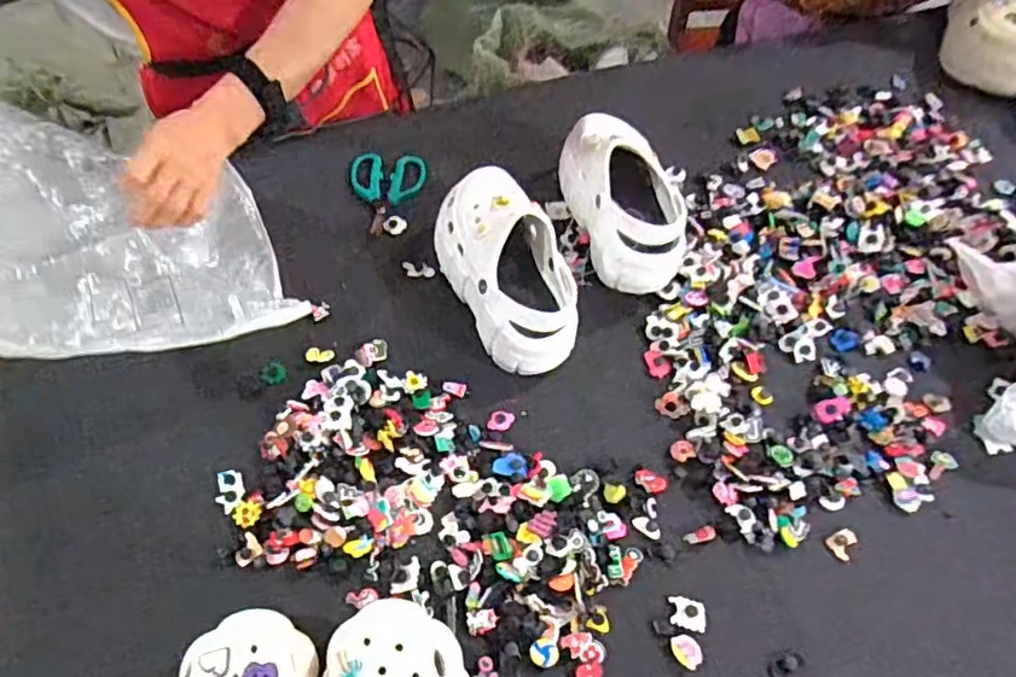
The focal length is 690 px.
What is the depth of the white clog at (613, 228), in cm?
80.5
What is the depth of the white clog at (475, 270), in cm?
76.8
